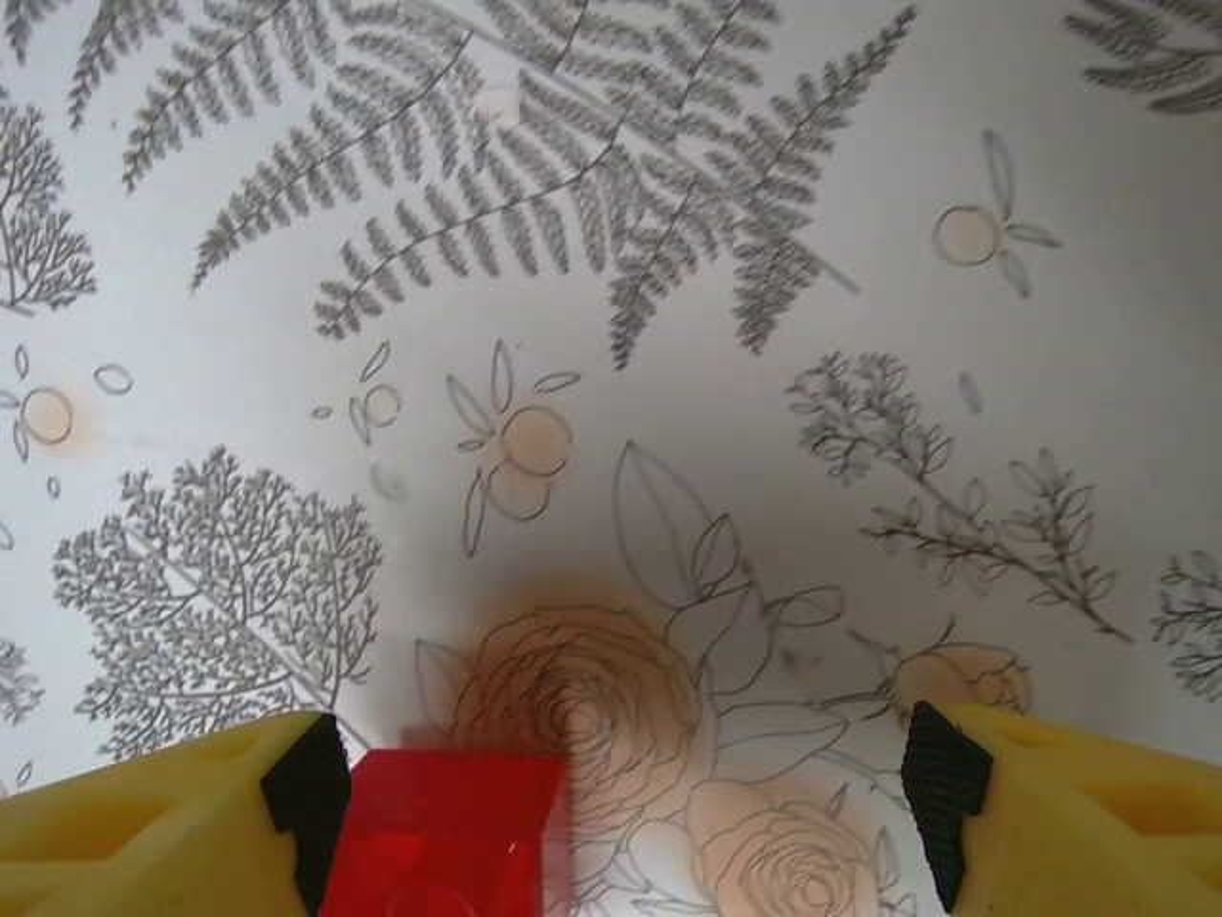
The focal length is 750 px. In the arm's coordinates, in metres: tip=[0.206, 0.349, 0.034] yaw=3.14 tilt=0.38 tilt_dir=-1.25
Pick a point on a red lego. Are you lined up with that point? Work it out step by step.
Red lego: pixel (451, 831)
Where the gripper would land: (641, 679)
Gap right in the picture ≈ -0.024 m
Gap up in the picture ≈ -0.015 m
Picture right, in the arm's axes = (cos(yaw), sin(yaw)) = (cos(3.14), sin(3.14)) = (-1.000, 0.002)
Picture up, in the arm's axes = (-sin(yaw), cos(yaw)) = (-0.002, -1.000)
Move = gap right × picture right + gap up × picture up = -0.024 × (-1.000, 0.002) + (-0.015) × (-0.002, -1.000) = (0.024, 0.015) m
Target = tip + move = (0.206, 0.349) + (0.024, 0.015) = (0.230, 0.364) m
Length of the move = √(0.024² + 0.015²) = 0.028 m
Lined up (within 0.02 m)? 0.028 ≥ 0.02, so no
